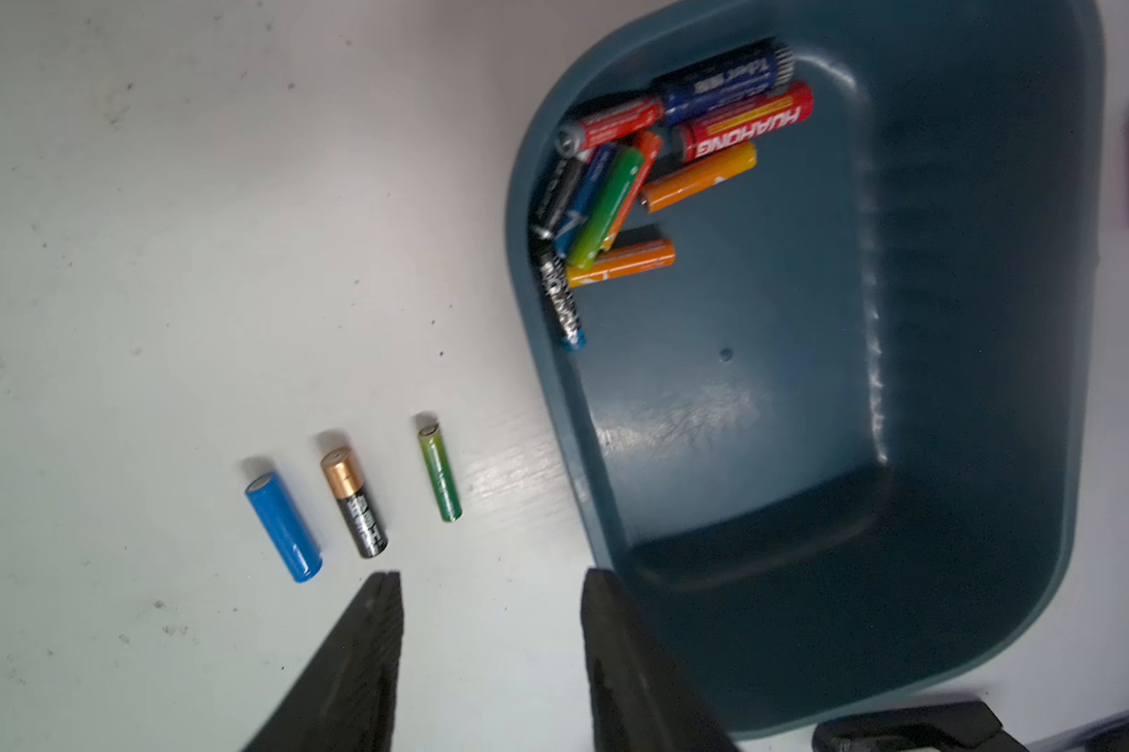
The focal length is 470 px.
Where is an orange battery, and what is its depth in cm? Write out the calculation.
Position in the image: (729, 163)
Edges: (644, 201), (756, 150)
Size in the image = √((756 - 644)² + (201 - 150)²) = 123 px
Physical size ≈ 4.4 cm
Distance = focal length · physical size / size in the image = 470 · 4.4 / 123 = 16.8 cm
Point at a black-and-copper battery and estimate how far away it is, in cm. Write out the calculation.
Position in the image: (343, 474)
Edges: (333, 450), (377, 555)
Size in the image = √((377 - 333)² + (555 - 450)²) = 114 px
Physical size ≈ 5.0 cm
Distance = focal length · physical size / size in the image = 470 · 5.0 / 114 = 20.6 cm
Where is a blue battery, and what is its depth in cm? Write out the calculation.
Position in the image: (268, 497)
Edges: (257, 477), (312, 576)
Size in the image = √((312 - 257)² + (576 - 477)²) = 113 px
Physical size ≈ 5.0 cm
Distance = focal length · physical size / size in the image = 470 · 5.0 / 113 = 20.8 cm
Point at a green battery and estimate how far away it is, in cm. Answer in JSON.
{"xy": [626, 166], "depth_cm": 16.5}
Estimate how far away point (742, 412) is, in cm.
21.4
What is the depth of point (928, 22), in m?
0.141
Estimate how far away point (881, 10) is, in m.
0.144
